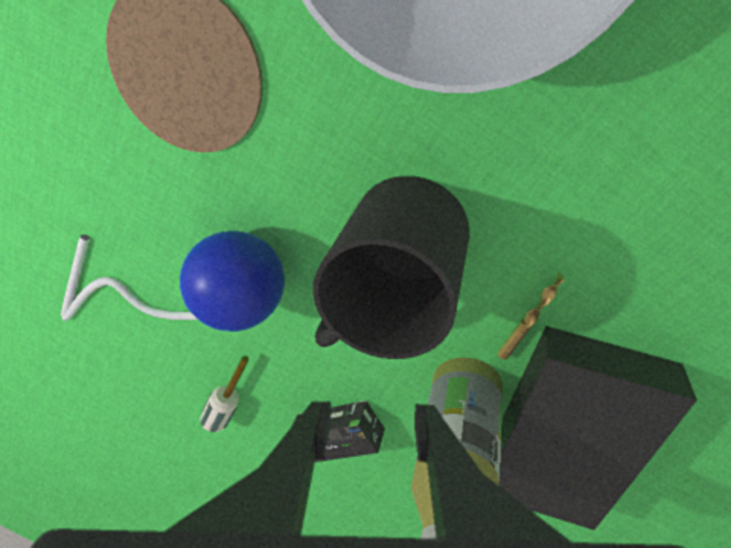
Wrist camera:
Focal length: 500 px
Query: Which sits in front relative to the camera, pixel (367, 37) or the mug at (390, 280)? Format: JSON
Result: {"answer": "pixel (367, 37)"}
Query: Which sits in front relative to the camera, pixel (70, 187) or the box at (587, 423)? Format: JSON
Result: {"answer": "box at (587, 423)"}
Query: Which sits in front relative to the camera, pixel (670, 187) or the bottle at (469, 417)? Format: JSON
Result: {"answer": "pixel (670, 187)"}
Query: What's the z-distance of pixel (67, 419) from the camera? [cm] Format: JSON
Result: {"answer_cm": 54.9}
